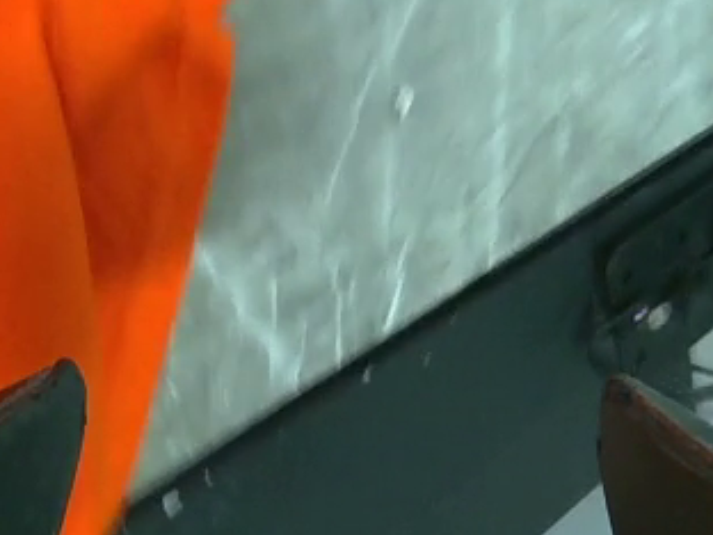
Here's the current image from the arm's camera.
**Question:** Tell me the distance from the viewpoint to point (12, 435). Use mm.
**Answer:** About 122 mm.

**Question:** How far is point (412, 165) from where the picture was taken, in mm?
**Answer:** About 309 mm.

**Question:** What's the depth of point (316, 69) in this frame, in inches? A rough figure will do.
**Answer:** About 11 in.

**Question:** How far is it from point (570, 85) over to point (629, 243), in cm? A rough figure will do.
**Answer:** About 7 cm.

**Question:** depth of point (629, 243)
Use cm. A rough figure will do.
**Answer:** About 37 cm.

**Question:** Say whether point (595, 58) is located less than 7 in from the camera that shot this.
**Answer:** No.

